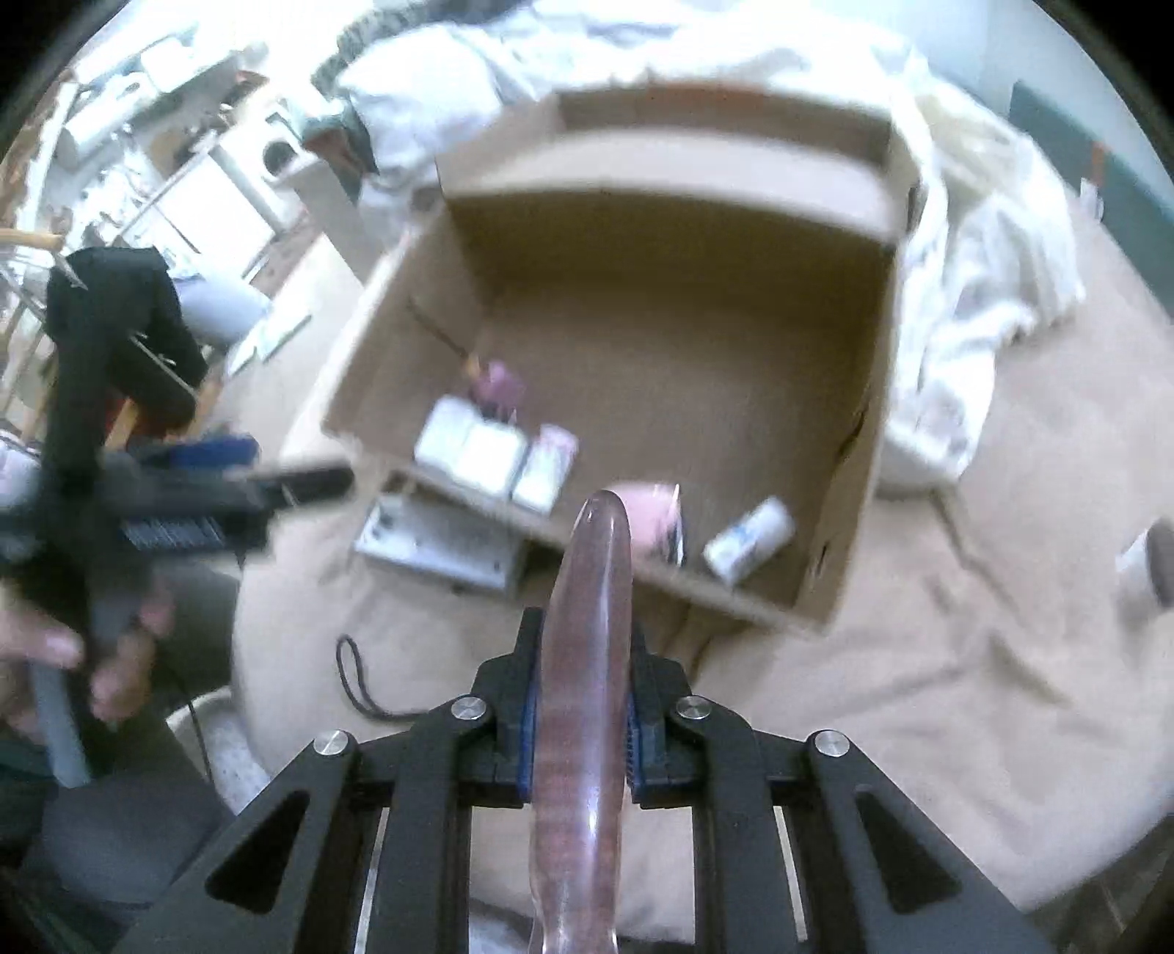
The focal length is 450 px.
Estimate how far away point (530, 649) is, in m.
0.100
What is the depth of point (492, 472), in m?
0.281
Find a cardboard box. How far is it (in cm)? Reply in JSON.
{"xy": [682, 266], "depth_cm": 25.7}
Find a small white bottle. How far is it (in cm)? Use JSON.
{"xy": [764, 531], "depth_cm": 22.2}
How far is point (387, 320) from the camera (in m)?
0.249
